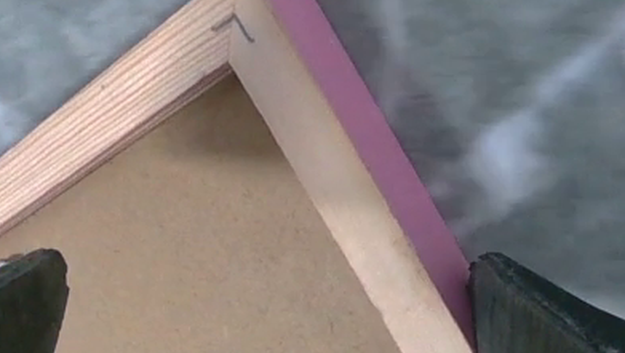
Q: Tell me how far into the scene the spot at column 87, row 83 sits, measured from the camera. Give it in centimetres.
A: 19.0 centimetres
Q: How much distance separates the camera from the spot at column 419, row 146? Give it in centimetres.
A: 15.5 centimetres
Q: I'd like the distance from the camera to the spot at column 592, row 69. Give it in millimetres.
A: 135 millimetres
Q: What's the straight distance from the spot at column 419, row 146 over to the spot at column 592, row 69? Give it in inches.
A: 1.5 inches
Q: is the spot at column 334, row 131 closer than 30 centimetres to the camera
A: Yes
